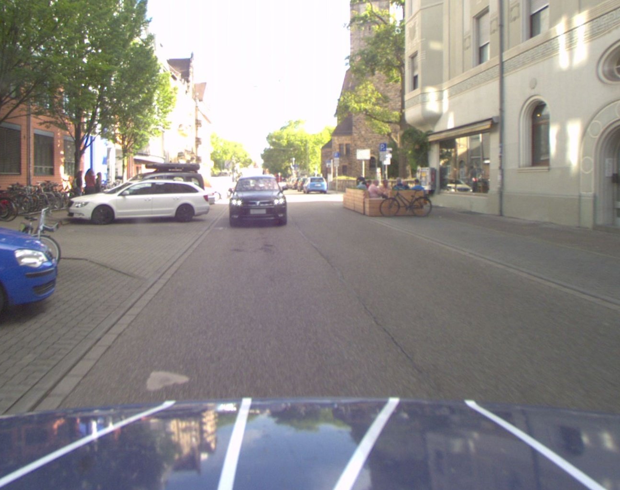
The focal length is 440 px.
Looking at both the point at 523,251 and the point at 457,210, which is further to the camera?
the point at 457,210

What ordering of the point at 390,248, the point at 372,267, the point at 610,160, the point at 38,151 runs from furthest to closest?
the point at 38,151, the point at 610,160, the point at 390,248, the point at 372,267

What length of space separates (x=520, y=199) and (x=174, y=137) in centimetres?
5217

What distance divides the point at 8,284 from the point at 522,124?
14520mm

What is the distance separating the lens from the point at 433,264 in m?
8.49

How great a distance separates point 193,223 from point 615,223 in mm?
11936

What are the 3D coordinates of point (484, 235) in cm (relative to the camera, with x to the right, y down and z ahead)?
(438, -34, 1214)

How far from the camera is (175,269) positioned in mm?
8014

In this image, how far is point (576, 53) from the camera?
11619 millimetres

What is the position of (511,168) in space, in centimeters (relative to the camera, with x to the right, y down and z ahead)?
(632, -258, 1492)

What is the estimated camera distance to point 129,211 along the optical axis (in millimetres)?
13335

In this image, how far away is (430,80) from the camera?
19.5 m

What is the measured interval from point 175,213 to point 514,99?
11570 mm

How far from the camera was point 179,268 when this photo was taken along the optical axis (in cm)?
815

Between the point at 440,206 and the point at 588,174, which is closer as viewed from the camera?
the point at 588,174

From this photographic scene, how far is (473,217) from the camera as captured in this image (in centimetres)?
1642

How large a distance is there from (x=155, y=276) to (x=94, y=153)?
28.2 metres

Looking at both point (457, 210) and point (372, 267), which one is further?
point (457, 210)

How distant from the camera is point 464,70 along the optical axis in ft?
56.9

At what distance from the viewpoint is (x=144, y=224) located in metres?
14.3

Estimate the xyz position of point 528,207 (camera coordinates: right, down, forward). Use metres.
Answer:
(6.31, -1.23, 14.01)

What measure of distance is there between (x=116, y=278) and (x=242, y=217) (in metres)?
6.46

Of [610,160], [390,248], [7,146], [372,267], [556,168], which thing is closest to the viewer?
[372,267]
